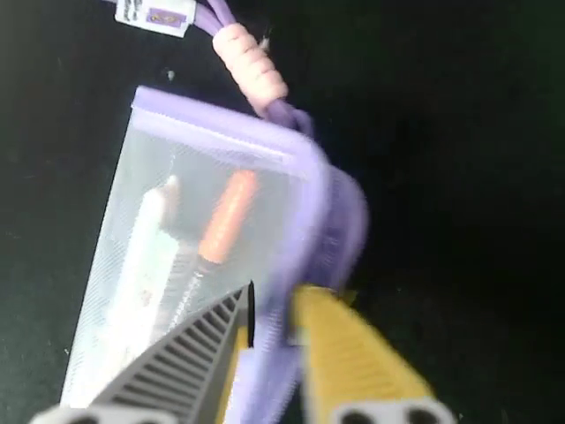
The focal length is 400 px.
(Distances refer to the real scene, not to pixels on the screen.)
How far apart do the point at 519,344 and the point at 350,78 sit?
0.343 feet

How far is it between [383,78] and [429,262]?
0.067 metres

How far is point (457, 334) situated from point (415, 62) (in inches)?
3.57

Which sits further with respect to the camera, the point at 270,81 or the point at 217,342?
the point at 270,81

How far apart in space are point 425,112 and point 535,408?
9.4 centimetres

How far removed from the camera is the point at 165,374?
0.280ft

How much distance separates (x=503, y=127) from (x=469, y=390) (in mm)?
81

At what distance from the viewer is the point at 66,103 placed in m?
0.302

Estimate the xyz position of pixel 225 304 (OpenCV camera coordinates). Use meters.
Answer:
(-0.014, 0.028, 0.118)

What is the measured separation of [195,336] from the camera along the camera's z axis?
10.0 centimetres

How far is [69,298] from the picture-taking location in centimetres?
29.1

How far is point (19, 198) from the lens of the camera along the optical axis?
1.162 feet

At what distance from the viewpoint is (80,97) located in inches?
11.38

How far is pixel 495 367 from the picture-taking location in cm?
12.0

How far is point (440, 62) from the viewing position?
13.3cm

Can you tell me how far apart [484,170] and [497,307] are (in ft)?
0.136

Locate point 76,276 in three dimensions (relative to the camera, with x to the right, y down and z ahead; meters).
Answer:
(-0.139, 0.049, 0.285)

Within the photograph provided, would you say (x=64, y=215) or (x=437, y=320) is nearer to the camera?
(x=437, y=320)

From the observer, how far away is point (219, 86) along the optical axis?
0.199m

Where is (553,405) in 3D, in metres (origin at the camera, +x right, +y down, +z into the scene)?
(0.078, 0.055, 0.110)

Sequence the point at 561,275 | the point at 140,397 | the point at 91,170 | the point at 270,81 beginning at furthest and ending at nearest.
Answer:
the point at 91,170 > the point at 270,81 > the point at 561,275 > the point at 140,397

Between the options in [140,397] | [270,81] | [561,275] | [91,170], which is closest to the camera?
[140,397]

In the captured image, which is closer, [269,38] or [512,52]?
[512,52]
